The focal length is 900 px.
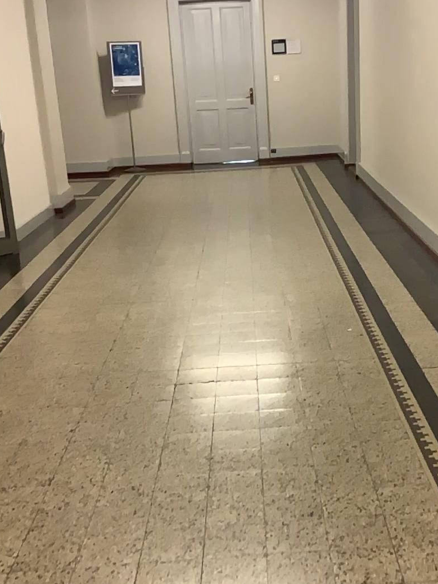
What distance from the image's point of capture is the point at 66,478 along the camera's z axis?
11.3ft

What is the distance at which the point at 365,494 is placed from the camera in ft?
10.3

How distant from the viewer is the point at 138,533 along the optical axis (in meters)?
3.00

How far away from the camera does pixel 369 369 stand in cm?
436

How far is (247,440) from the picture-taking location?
12.0 ft

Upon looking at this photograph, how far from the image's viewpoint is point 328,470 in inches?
132
